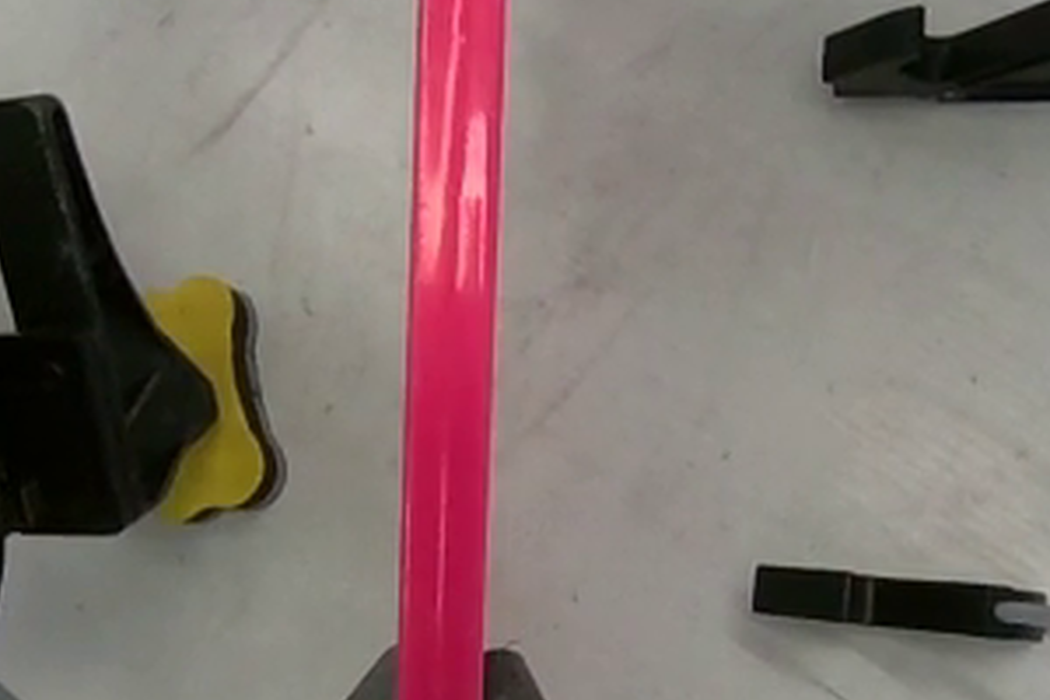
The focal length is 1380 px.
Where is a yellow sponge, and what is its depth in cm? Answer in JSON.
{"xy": [236, 467], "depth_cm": 40.4}
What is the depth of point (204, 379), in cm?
38.9
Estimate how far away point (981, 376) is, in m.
0.37
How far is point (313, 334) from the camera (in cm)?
42.2
